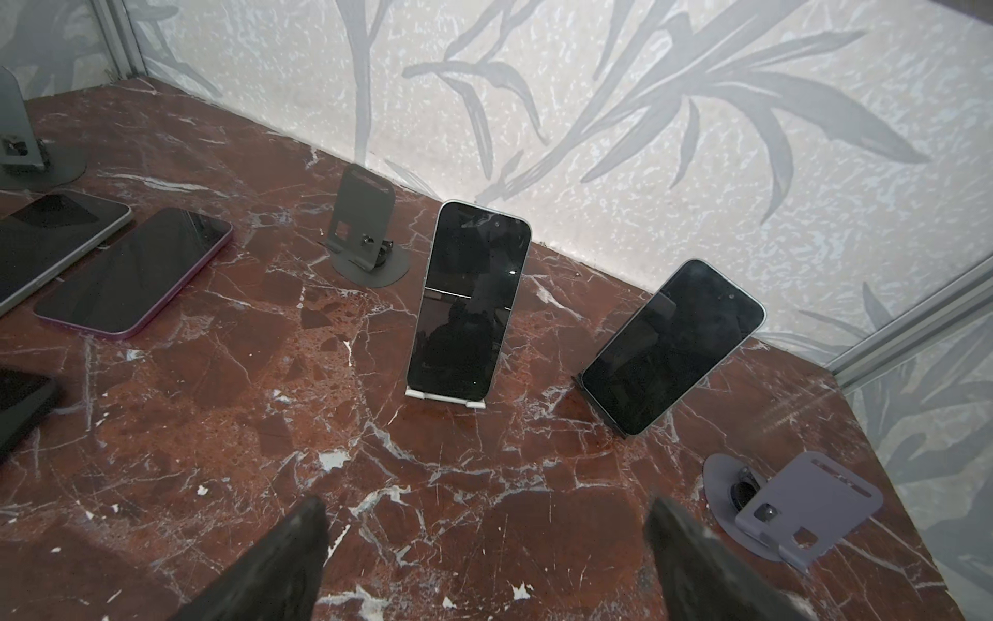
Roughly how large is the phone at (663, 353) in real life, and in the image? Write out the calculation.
Actual size ~ 14.8 cm
Edges: (605, 414), (732, 283)
Apparent size = sqrt((732 - 605)**2 + (414 - 283)**2) = 182 px
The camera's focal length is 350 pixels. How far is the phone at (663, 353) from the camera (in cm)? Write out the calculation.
Depth = focal length * actual size / apparent size = 350 * 14.8 / 182 = 28.5 cm
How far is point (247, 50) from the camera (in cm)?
51.3
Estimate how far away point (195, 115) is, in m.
0.50
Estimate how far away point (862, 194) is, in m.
0.41
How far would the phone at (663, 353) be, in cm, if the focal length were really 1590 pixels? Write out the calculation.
Depth = focal length * actual size / apparent size = 1590 * 14.8 / 182 = 129.3 cm
